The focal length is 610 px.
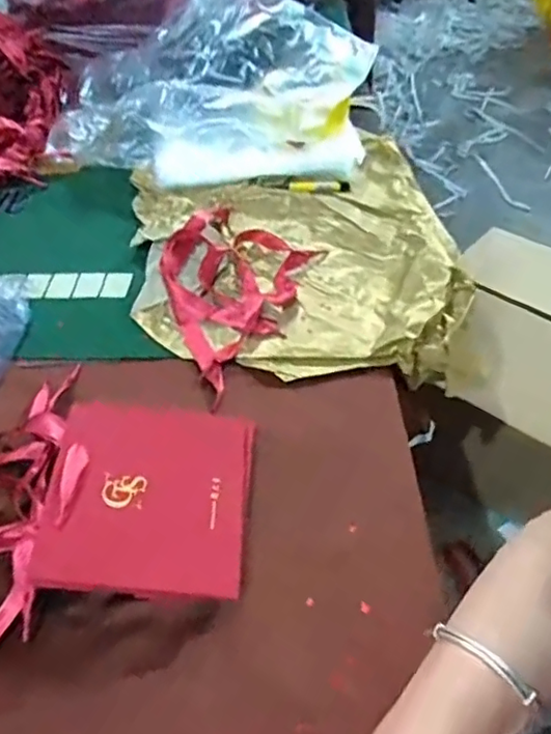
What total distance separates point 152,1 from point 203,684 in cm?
91.4

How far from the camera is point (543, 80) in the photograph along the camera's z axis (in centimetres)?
202.5

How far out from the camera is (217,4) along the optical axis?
856 millimetres

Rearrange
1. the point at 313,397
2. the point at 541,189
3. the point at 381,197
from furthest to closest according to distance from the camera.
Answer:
the point at 541,189
the point at 381,197
the point at 313,397

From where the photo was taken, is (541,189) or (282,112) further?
(541,189)

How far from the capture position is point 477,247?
1086 mm

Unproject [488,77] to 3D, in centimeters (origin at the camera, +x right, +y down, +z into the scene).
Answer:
(71.5, -97.5, 202.0)

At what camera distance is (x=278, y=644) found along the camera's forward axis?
16.33 inches

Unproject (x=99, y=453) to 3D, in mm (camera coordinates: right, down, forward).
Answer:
(-134, 66, 461)

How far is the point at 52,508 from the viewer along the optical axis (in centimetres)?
41.9

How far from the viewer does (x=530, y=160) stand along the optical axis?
66.77 inches

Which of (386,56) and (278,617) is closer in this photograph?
(278,617)

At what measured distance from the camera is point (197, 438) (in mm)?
495

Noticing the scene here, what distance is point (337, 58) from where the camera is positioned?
2.710 feet

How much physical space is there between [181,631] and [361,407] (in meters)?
0.231

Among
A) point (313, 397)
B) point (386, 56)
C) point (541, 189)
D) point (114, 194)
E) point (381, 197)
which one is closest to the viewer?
point (313, 397)

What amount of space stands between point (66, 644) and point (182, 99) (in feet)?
2.051

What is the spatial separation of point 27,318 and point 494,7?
2470 millimetres

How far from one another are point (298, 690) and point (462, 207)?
1.431m

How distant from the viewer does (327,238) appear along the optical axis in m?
0.673

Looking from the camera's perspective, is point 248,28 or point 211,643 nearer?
point 211,643

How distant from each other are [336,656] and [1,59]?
2.916 feet

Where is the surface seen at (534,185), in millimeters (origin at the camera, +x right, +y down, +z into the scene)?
(682, -479, 1591)
